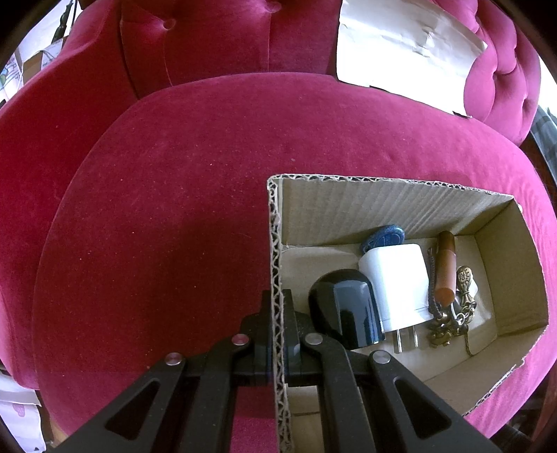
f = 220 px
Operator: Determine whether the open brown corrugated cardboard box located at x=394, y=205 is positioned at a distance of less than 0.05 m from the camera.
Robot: nope
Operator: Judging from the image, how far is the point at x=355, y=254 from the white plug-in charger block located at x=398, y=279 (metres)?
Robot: 0.037
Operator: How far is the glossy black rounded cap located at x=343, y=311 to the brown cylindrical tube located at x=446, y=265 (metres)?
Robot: 0.082
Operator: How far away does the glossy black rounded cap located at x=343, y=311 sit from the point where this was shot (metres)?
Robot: 0.094
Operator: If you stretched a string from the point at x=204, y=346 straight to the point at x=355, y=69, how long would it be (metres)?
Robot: 0.398
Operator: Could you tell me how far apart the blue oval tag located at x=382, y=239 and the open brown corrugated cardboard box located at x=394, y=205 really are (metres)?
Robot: 0.028
